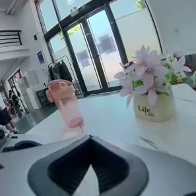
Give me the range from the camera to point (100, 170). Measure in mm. 91
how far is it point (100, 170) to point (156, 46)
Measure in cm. 268.5
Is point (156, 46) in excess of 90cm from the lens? Yep
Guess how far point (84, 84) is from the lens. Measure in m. 3.277
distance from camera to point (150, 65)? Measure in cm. 18.1
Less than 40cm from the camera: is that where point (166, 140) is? Yep
